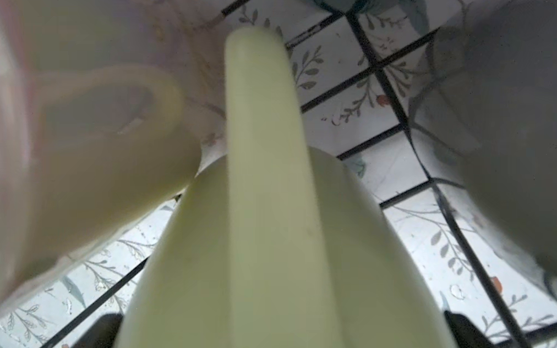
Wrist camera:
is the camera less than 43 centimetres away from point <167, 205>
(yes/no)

yes

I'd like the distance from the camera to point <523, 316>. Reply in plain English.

The z-distance from the camera to point <523, 316> is 18.6 centimetres.

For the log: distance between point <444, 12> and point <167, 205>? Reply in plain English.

The real-world distance between point <444, 12> and point <167, 205> is approximately 16.9 centimetres.

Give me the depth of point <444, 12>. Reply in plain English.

The image puts point <444, 12> at a depth of 15.9 centimetres.

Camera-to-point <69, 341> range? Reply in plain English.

Looking through the camera, point <69, 341> is about 25.1 centimetres away.

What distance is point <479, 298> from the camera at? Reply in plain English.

Along the camera's viewing axis, point <479, 298> is 18.9 centimetres out.

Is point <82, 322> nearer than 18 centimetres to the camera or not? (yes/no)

no

